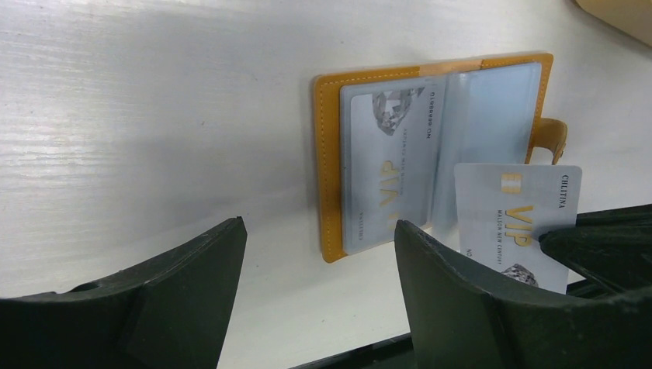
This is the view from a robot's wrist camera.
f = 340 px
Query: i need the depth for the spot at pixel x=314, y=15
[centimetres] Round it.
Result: 14
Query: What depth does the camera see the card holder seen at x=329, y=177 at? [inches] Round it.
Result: 7
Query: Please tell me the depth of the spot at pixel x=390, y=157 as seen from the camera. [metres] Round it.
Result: 0.18
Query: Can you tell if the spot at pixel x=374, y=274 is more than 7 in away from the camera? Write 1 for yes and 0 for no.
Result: 1
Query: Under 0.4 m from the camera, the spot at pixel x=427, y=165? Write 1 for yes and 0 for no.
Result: 1
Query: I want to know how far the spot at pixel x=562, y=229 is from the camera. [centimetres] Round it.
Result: 16
